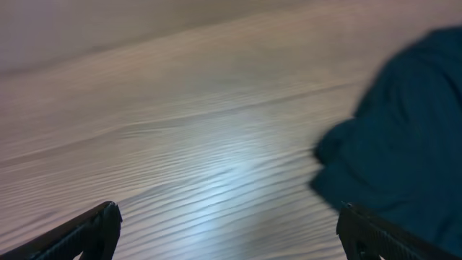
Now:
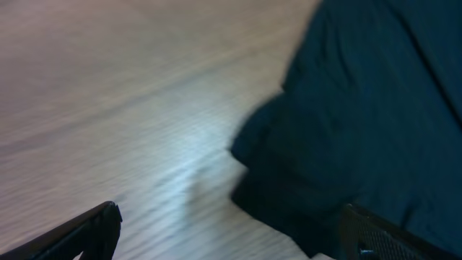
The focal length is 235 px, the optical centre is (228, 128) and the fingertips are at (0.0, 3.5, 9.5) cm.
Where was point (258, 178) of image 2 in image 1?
[331, 174]
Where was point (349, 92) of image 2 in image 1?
[403, 126]
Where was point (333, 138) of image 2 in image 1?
[389, 156]
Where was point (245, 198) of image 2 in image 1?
[321, 186]
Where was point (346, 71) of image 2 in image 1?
[402, 111]
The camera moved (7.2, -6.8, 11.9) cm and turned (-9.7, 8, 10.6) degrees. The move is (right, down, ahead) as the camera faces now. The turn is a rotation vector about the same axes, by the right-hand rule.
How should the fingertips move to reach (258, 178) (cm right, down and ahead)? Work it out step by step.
Match in image 1: (331, 174)
Lens distortion: small
Without the rotation = (331, 174) rotated by (9.7, -8, -10.6) degrees = (296, 117)
Disparity in y = 117 − 178 = -61 px
Pixels from centre = 117 − 128 = -11 px
Depth = (focal length × move down − pixels from centre × move ahead) ÷ disparity = (235 × (-6.8) − (-11) × 11.9) ÷ (-61) = (-1598 − (-130.9)) ÷ (-61) = -1467.1 ÷ (-61) = 24.1 cm
Right of the camera = (x − centre x) × depth ÷ focal length = (258 − 228) × 24.1 ÷ 235 = 3.1 cm
Down from the camera = (y − centre y) × depth ÷ focal length = (178 − 128) × 24.1 ÷ 235 = 5.1 cm
Offset = (right, down, depth) − fingertips = (3.1, 5.1, 24.1) − (0.0, 3.5, 9.5) = (3.1, 1.6, 14.6) cm
Between the fingers? no
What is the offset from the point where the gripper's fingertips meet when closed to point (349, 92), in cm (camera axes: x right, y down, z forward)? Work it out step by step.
Match in image 1: (403, 126)
Lens distortion: small
Without the rotation = (403, 126) rotated by (9.7, -8, -10.6) degrees = (354, 60)
Disparity in y = 60 − 92 = -32 px
Pixels from centre = 60 − 128 = -68 px
Depth = (focal length × move down − pixels from centre × move ahead) ÷ disparity = (235 × (-6.8) − (-68) × 11.9) ÷ (-32) = (-1598 − (-809.2)) ÷ (-32) = -788.8 ÷ (-32) = 24.6 cm
Right of the camera = (x − centre x) × depth ÷ focal length = (349 − 228) × 24.6 ÷ 235 = 12.7 cm
Down from the camera = (y − centre y) × depth ÷ focal length = (92 − 128) × 24.6 ÷ 235 = -3.8 cm
Offset = (right, down, depth) − fingertips = (12.7, -3.8, 24.6) − (0.0, 3.5, 9.5) = (12.7, -7.3, 15.1) cm
Between the fingers? no
